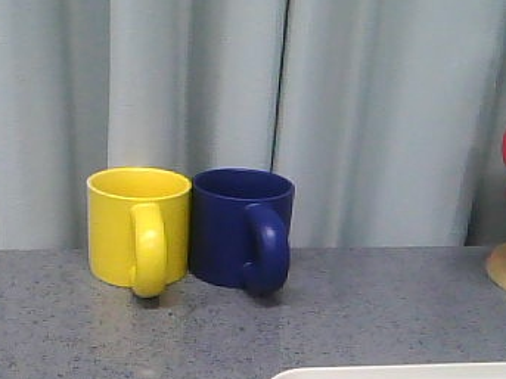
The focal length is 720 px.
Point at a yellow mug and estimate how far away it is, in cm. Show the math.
Location: (139, 204)
Endpoints: (89, 232), (188, 232)
Size in the image = 188 − 89 = 99 px
Real size ≈ 8.4 cm
Depth = focal length × real size ÷ size in the image = 720 × 8.4 ÷ 99 = 61.1 cm
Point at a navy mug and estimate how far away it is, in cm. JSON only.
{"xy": [241, 210], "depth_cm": 58.1}
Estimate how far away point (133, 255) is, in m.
0.587
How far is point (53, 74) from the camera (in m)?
0.623
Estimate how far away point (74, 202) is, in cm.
68.5
